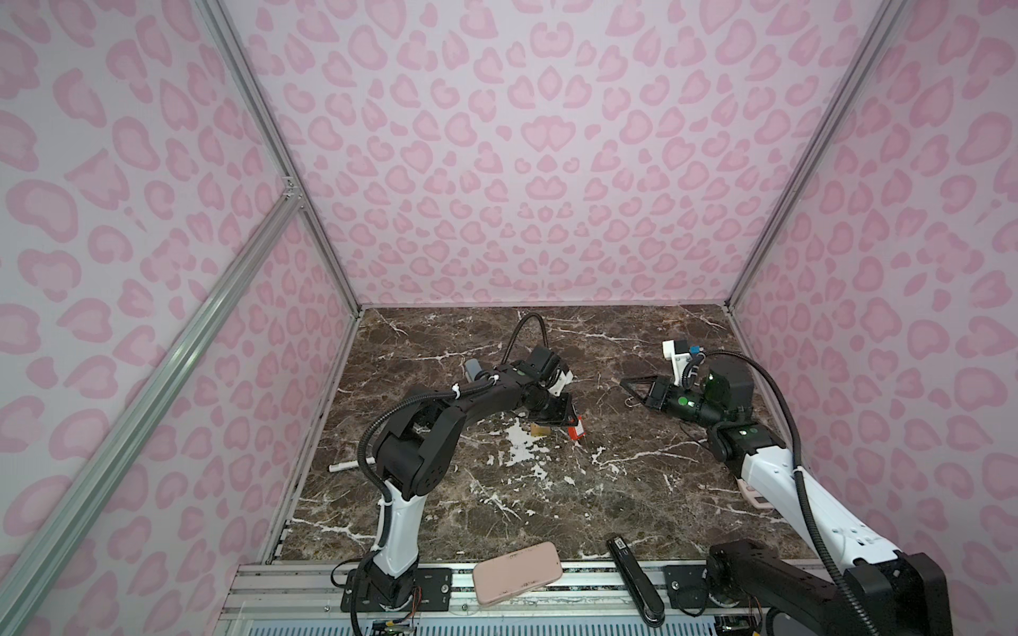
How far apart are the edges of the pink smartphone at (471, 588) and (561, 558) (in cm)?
17.6
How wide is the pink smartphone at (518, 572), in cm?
6.8
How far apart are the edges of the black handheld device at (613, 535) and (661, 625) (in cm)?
15.7
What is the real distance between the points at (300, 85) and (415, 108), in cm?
22.9
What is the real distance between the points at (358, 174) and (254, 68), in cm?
25.6
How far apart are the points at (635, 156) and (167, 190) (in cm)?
90.3
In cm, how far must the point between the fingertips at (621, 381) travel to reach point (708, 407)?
16.9
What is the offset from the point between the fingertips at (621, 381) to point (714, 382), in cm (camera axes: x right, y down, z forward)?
11.1, -1.5, -15.3
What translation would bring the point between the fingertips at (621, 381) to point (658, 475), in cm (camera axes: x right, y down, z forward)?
10.9, 22.3, 10.5
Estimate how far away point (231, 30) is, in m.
0.72
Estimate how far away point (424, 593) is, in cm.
74.1
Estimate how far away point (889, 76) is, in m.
0.73
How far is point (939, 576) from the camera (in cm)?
39.9
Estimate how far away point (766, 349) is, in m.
1.11
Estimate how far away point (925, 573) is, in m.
0.40
